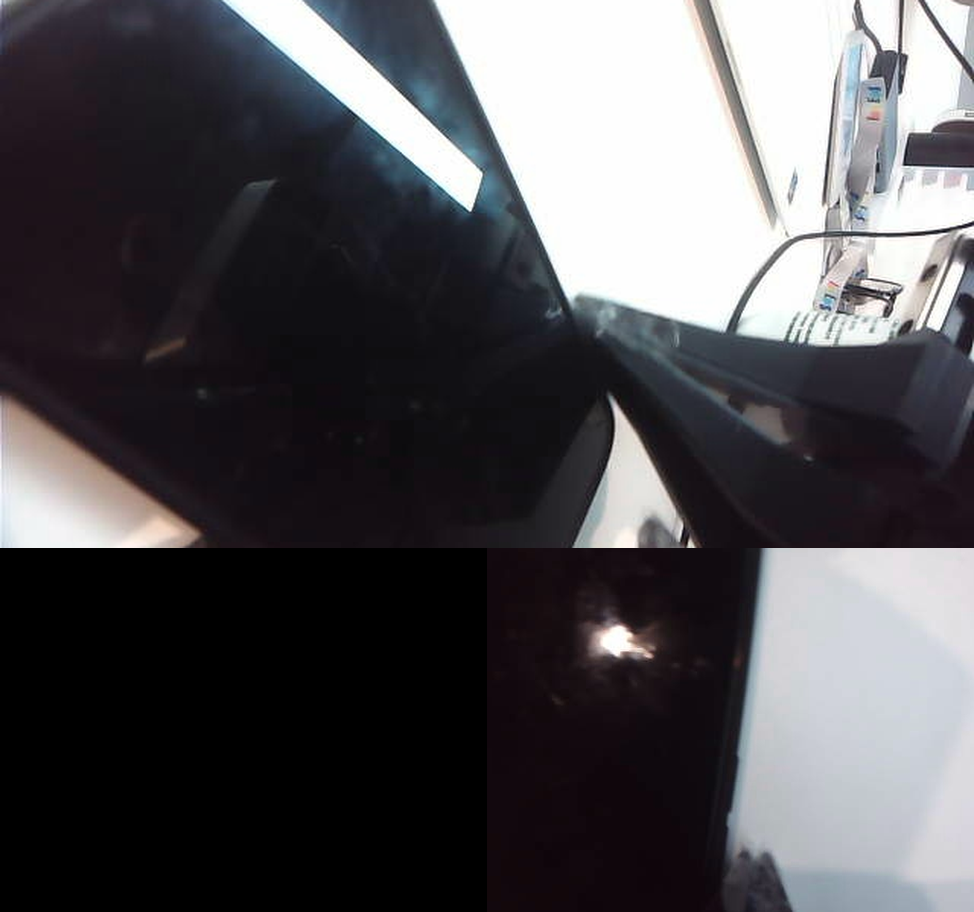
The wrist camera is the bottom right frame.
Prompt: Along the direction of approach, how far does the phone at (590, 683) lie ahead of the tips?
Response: Estimated 2.4 centimeters.

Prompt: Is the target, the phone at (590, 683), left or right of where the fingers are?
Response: Left for the phone at (590, 683).

